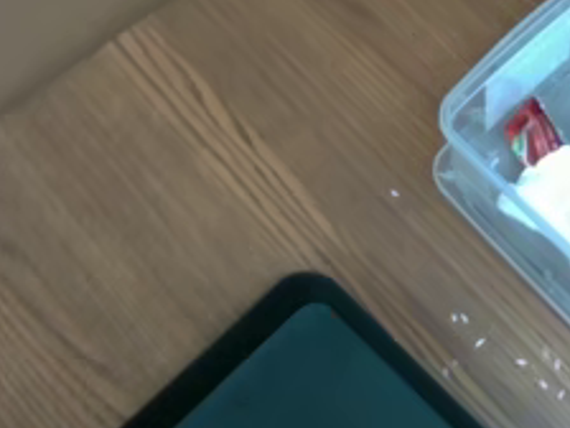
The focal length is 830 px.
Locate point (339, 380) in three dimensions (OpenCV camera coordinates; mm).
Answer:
(34, 103, 514)

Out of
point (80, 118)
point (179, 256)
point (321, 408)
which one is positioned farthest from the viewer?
point (80, 118)

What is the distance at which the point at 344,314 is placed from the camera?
1.734 feet

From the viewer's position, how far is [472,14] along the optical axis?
59.4 cm

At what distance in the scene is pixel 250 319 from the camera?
53.8 cm

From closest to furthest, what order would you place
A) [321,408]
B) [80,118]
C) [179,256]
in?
[321,408] < [179,256] < [80,118]

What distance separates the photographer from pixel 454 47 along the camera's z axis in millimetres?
586

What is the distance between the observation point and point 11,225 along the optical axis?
591mm

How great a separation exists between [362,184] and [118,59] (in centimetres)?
19.4

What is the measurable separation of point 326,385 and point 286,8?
0.897ft

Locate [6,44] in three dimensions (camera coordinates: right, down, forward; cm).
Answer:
(-16.9, -10.6, 58.5)

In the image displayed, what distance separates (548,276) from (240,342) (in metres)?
0.20

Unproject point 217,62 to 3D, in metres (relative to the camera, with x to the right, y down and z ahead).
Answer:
(-0.043, -0.105, 0.610)

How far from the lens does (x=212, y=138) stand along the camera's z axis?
0.59m

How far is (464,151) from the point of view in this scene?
458mm

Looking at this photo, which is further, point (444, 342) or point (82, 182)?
point (82, 182)

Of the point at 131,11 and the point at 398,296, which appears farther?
the point at 131,11

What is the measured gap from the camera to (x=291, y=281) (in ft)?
1.78

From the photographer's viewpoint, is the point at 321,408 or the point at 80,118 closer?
the point at 321,408

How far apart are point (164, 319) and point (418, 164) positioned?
0.19m

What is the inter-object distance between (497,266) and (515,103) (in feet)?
0.35

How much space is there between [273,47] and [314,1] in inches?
1.83

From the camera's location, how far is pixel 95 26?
617 mm
